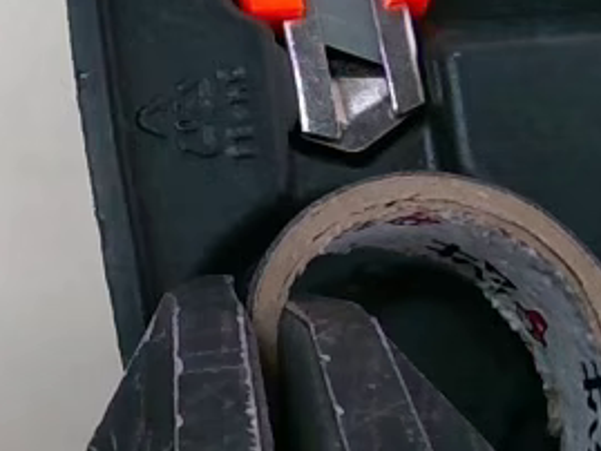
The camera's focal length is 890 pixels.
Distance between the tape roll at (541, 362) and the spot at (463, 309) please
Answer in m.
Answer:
0.013 m
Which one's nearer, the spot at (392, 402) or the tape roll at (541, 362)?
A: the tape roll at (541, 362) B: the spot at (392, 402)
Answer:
B: the spot at (392, 402)
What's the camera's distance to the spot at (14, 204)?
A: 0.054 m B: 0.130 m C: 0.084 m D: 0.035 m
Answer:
B: 0.130 m
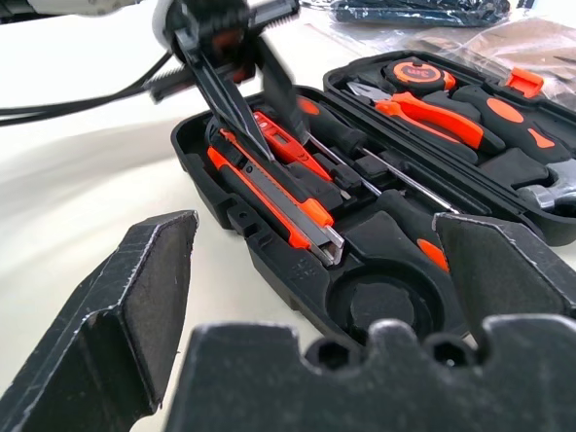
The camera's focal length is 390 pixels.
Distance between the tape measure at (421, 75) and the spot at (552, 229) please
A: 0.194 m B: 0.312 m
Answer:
A: 0.194 m
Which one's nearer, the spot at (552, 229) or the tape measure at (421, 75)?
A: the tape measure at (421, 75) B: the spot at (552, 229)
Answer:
B: the spot at (552, 229)
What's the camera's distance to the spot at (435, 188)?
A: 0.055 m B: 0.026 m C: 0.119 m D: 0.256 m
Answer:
D: 0.256 m
